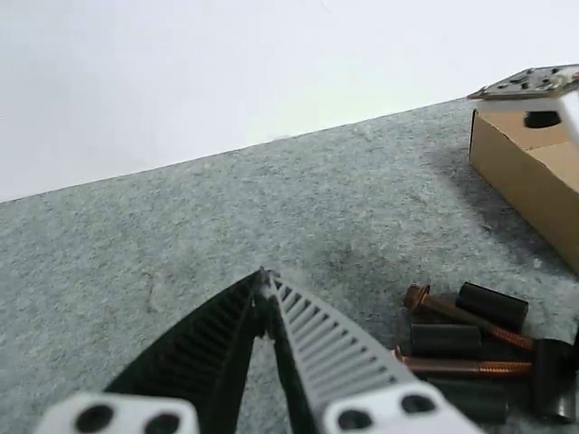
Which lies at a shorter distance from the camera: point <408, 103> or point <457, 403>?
point <457, 403>
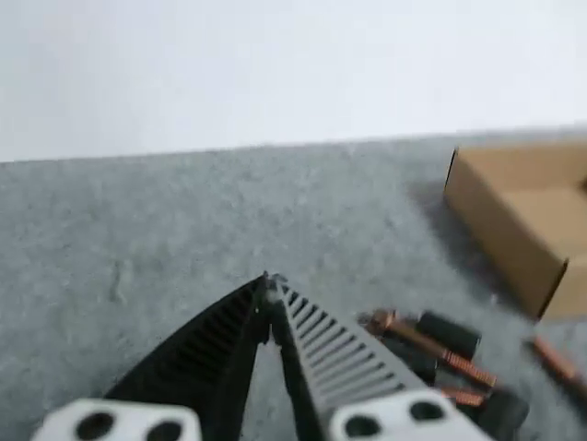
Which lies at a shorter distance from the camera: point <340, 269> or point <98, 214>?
point <340, 269>
